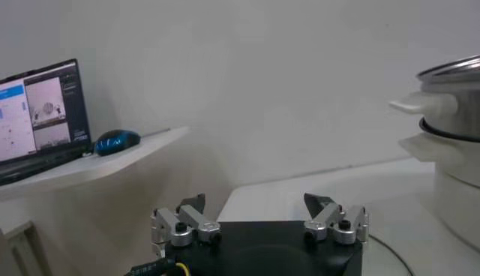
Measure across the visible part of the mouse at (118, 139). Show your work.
True size ~ 7.8 cm
Edge pixels: (95, 147), (137, 133)
Size in pixels = sqrt((137 - 95)**2 + (147 - 133)**2) = 44 px
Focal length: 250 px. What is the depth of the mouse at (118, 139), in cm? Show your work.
Depth = focal length * true size / size in pixels = 250 * 7.8 / 44 = 44.3 cm
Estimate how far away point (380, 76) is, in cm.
59.5
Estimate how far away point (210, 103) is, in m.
0.717
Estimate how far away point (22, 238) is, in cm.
98.8
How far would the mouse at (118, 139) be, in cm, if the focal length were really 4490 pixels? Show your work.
Depth = focal length * true size / size in pixels = 4490 * 7.8 / 44 = 796.0 cm
